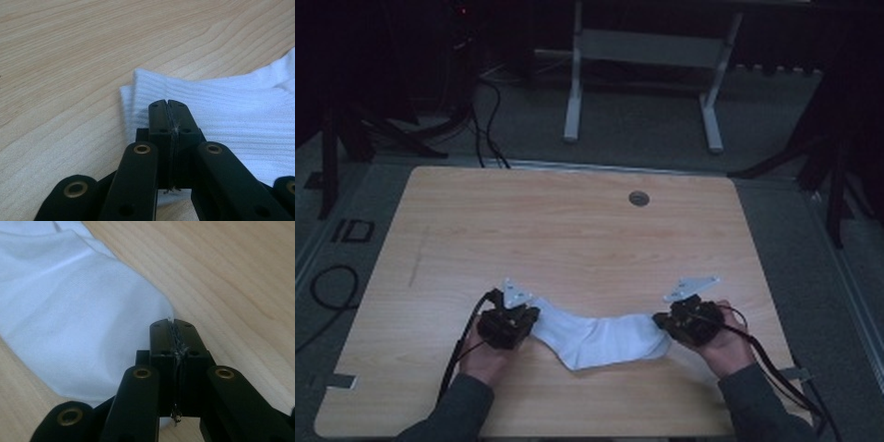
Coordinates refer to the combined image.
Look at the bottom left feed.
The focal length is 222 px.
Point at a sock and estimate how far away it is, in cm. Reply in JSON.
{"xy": [59, 309], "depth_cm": 14.3}
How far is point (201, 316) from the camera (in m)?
0.15
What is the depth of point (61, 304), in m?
0.14
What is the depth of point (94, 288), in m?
0.15
